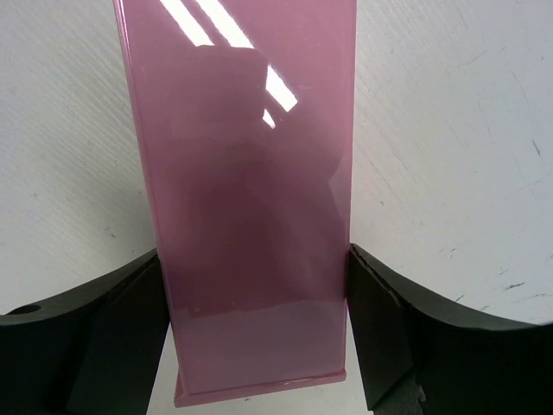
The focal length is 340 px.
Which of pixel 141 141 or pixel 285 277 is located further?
pixel 285 277

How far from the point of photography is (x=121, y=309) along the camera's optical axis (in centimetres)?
9.2

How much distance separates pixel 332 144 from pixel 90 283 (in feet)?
0.284

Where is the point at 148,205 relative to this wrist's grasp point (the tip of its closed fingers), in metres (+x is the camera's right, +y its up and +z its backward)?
(-0.066, 0.021, -0.039)

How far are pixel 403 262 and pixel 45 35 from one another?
0.231 meters

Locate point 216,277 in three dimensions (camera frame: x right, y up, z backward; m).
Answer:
(-0.022, -0.024, -0.124)

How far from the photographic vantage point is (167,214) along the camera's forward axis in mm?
114

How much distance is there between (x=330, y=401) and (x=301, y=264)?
182 mm

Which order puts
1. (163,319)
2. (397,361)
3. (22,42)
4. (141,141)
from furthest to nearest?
1. (22,42)
2. (163,319)
3. (141,141)
4. (397,361)

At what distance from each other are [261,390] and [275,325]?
0.034 m

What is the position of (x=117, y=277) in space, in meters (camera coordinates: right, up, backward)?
(-0.048, -0.019, -0.101)

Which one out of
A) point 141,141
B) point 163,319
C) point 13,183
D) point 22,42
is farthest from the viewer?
point 13,183

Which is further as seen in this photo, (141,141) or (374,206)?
(374,206)

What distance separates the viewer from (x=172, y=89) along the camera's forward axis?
0.334 ft

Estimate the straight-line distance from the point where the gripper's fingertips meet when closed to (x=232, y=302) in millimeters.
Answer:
29

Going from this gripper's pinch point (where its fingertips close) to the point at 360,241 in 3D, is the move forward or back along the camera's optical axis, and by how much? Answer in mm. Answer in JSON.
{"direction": "forward", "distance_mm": 61}

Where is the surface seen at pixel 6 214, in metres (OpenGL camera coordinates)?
(-0.148, -0.001, -0.183)

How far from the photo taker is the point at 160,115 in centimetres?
10.4

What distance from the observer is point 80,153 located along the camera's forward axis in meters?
0.175

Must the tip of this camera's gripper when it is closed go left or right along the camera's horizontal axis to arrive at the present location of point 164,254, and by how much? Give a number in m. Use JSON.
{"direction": "left", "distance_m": 0.034}

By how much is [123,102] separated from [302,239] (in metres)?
0.117

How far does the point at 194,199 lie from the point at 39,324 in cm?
6.0

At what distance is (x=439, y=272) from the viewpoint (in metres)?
0.226

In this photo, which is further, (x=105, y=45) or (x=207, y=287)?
(x=105, y=45)

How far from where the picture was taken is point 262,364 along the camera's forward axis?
0.460 ft

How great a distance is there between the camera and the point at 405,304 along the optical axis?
82 mm

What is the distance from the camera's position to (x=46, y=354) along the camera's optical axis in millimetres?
62
